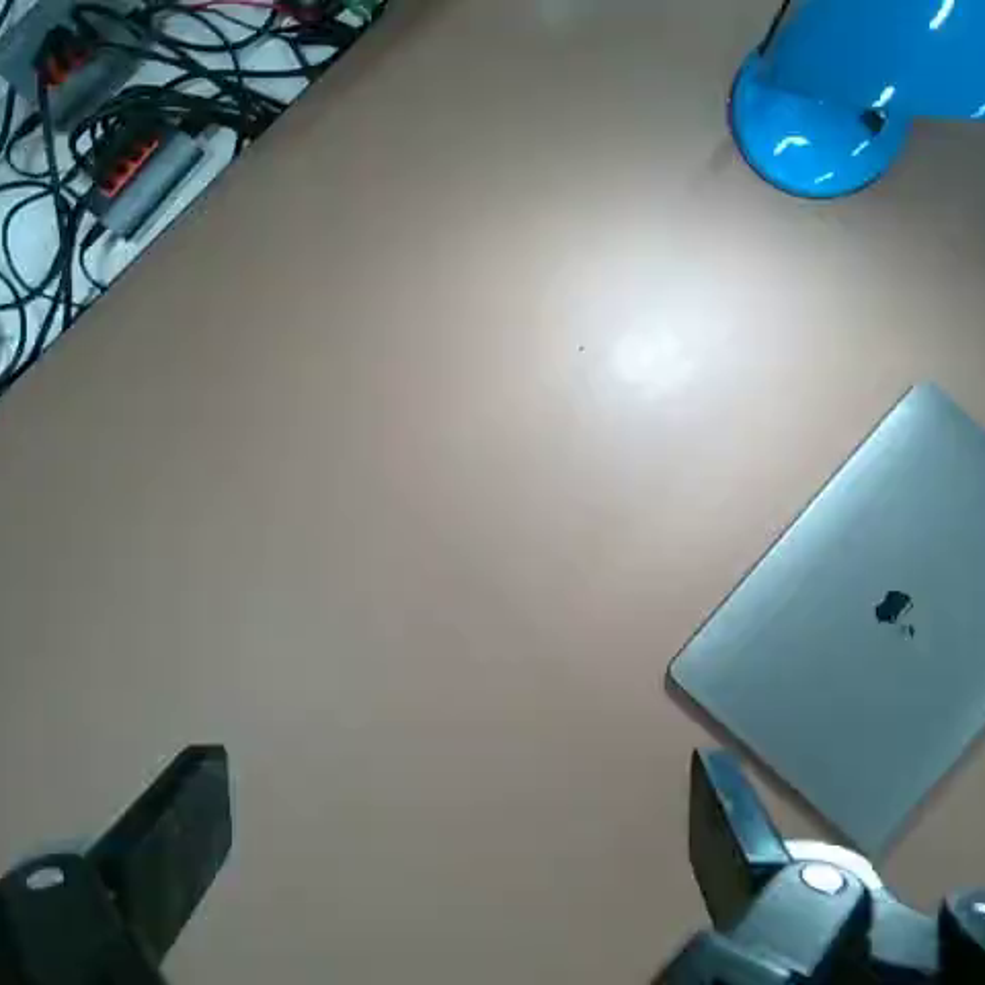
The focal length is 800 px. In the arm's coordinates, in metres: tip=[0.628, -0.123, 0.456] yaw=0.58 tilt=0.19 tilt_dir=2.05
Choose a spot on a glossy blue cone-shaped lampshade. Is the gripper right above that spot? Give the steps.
Glossy blue cone-shaped lampshade: pixel (879, 50)
Going straight down, the gripper lands at: (495, 604)
Gap right in the picture ≈ 0.159 m
Gap up in the picture ≈ 0.240 m
Picture right, in the arm's axes = (cos(yaw), sin(yaw)) = (cos(0.58), sin(0.58)) = (0.836, 0.548)
Picture up, in the arm's axes = (-sin(yaw), cos(yaw)) = (-0.548, 0.836)
Move = gap right × picture right + gap up × picture up = 0.159 × (0.836, 0.548) + 0.240 × (-0.548, 0.836) = (0.001, 0.288) m
New position = tip + move = (0.628, -0.123) + (0.001, 0.288) = (0.629, 0.165) m
Length of the move = √(0.001² + 0.288²) = 0.288 m
Lined up (within 0.02 m)? 0.288 ≥ 0.02, so no
